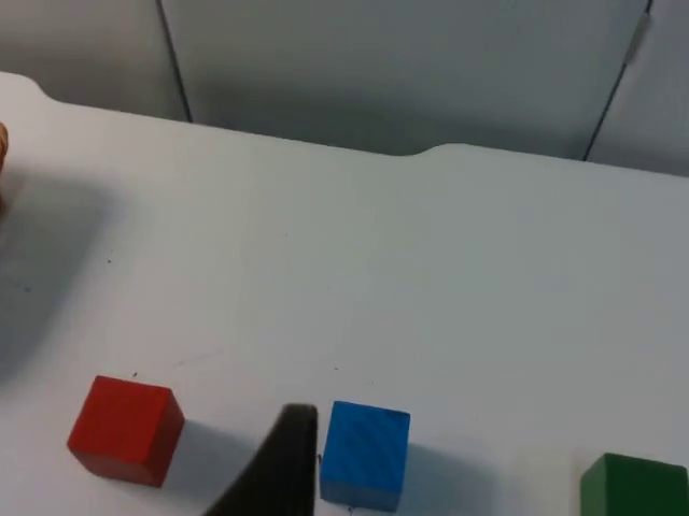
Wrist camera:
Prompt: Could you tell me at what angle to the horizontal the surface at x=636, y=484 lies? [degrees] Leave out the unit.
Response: 0

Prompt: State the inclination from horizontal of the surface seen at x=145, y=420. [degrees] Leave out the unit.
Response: 2

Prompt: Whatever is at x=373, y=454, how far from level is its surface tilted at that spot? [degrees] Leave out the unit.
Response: 1

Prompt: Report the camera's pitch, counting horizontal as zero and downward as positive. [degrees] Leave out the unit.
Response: 53

